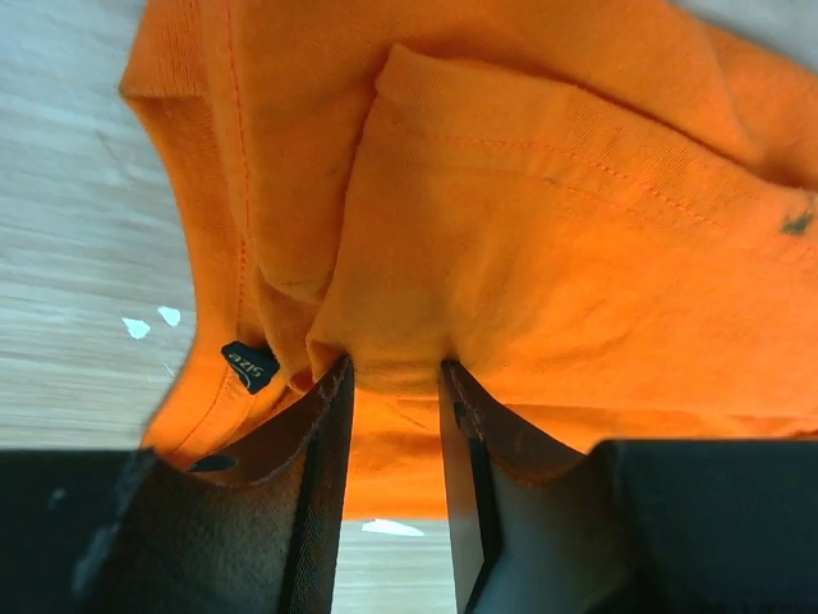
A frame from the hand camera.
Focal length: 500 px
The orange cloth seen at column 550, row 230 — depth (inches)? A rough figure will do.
5 inches
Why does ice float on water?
Ice floats because it is less dense than liquid water.
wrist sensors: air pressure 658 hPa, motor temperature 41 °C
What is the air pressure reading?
658 hPa.
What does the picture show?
A gripper's two dark fingers are at a crumpled orange garment lying on a pale, wood-like surface.
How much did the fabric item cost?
Can't tell from a photo.
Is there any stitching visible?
Yes, there are lines of stitching along the fabric.
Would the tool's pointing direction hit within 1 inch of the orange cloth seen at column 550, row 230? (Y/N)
N
